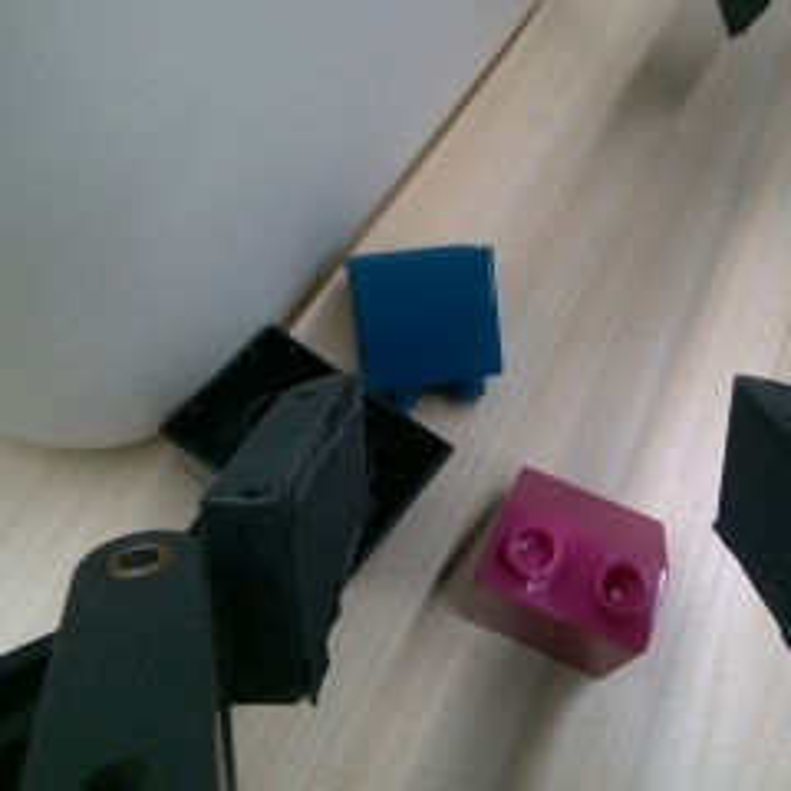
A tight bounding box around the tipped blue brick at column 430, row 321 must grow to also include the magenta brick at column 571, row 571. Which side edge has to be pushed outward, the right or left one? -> Right
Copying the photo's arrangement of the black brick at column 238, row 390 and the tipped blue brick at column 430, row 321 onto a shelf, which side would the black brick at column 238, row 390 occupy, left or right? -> Left
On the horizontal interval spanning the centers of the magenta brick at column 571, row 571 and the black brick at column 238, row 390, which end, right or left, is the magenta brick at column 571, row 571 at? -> Right
